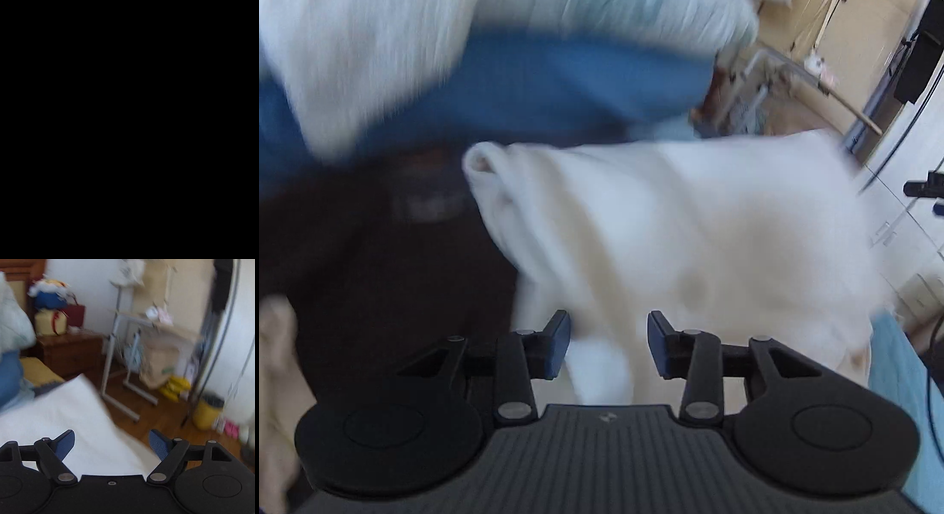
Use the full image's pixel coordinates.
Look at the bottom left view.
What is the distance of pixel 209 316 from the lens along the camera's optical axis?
1.208 m

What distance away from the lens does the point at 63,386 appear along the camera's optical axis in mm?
514

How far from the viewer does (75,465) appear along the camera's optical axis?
0.300m

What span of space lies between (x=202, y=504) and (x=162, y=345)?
1.284 m

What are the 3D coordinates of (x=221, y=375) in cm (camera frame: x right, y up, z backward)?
(87.6, 11.1, -125.0)

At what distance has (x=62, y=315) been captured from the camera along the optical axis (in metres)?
0.785

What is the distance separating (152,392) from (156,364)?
1.129 feet

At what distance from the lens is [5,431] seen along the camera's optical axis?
30.9 centimetres

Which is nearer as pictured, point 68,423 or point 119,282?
point 68,423

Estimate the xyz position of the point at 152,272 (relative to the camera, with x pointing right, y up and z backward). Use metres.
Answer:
(0.295, 1.194, -1.305)

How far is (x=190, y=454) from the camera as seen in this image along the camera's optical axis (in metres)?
0.083

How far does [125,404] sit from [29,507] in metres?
1.180

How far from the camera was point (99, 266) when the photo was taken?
39.91 inches

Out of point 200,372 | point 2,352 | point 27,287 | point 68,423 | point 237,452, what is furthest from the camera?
point 200,372

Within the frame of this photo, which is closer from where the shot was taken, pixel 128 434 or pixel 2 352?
pixel 2 352

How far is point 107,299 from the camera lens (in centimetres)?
127.7

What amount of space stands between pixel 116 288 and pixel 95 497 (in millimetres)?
1590
